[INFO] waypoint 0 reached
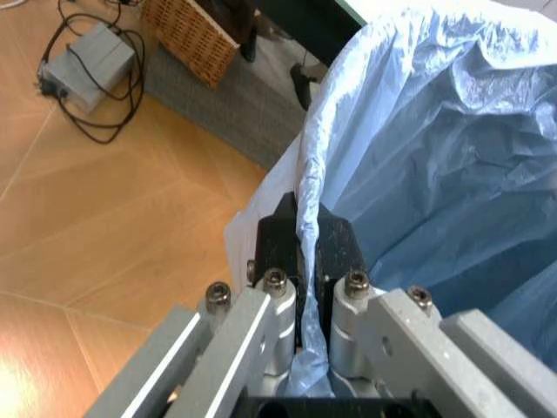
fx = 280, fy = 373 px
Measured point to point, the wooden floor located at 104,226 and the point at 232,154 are 19.6 inches apart.
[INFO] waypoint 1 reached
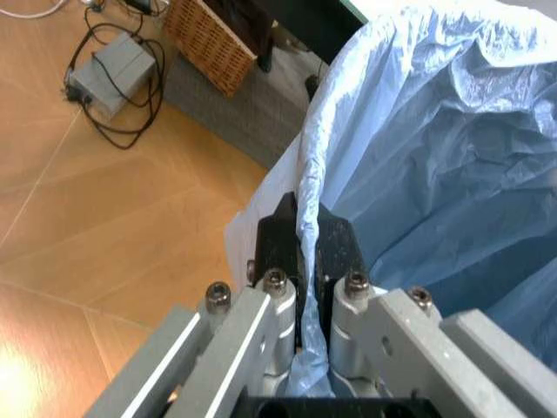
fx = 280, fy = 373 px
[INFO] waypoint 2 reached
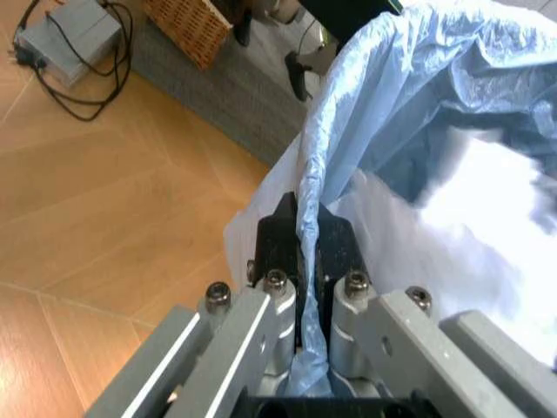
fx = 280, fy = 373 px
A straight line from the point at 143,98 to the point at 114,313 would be 20.9 inches long.
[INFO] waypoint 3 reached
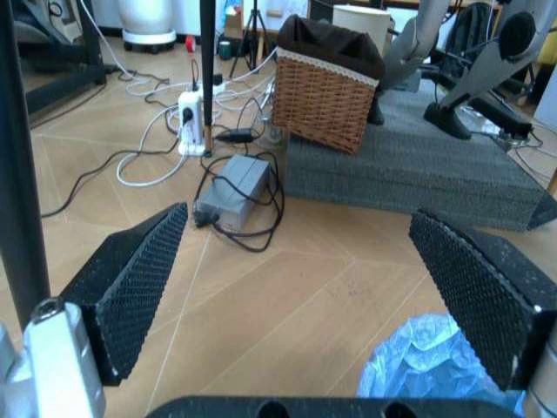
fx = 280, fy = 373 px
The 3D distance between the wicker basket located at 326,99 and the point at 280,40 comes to 7.1 inches.
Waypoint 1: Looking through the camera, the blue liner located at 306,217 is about 3.7 inches away.
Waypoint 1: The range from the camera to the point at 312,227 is 3.7 inches.
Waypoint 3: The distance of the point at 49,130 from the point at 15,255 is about 42.3 inches.
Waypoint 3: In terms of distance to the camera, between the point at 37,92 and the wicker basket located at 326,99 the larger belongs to the point at 37,92.
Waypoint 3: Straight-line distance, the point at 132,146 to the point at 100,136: 6.4 inches.
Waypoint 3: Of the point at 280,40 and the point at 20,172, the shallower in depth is the point at 20,172.
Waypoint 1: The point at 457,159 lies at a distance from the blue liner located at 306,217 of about 5.5 inches.
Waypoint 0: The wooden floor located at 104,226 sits 30.0 inches from the camera.
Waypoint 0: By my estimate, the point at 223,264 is 35.9 inches from the camera.
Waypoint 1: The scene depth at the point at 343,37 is 8.6 inches.
